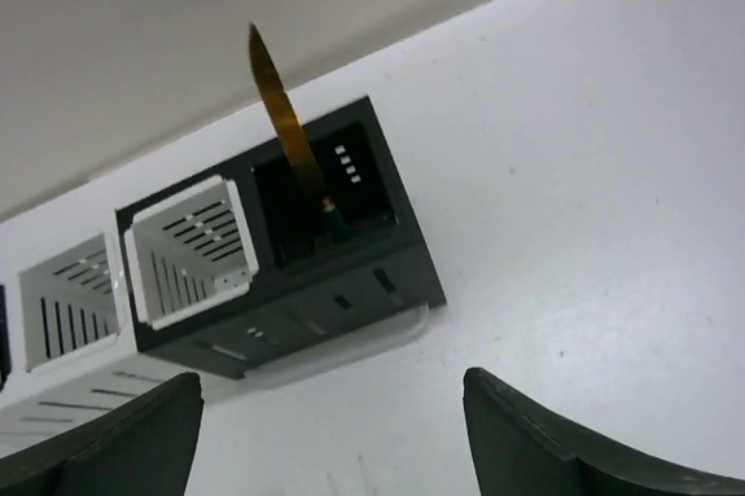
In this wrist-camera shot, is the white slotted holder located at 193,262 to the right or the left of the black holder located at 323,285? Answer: left
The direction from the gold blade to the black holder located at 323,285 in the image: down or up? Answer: down
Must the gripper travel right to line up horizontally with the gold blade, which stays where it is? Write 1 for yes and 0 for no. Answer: 0
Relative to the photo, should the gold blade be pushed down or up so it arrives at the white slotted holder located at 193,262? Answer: down
